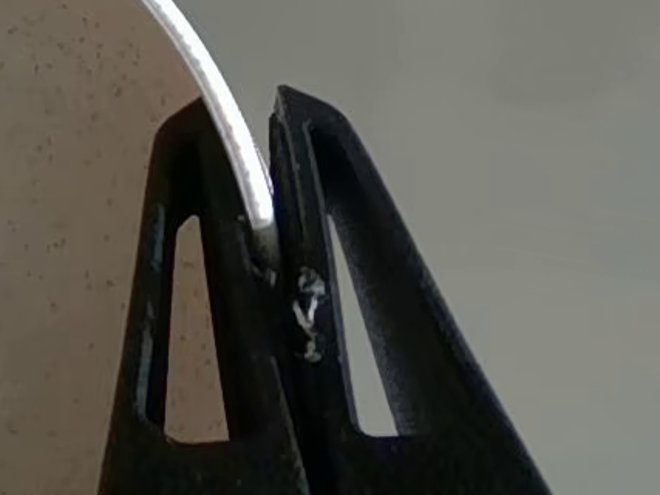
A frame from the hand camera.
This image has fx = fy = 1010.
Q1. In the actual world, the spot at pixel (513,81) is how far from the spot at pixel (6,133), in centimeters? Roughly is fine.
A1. roughly 12 centimeters

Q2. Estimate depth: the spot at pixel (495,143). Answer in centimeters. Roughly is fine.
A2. roughly 24 centimeters

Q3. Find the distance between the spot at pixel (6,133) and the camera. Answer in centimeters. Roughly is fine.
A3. roughly 16 centimeters

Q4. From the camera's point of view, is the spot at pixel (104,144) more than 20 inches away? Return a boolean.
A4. false

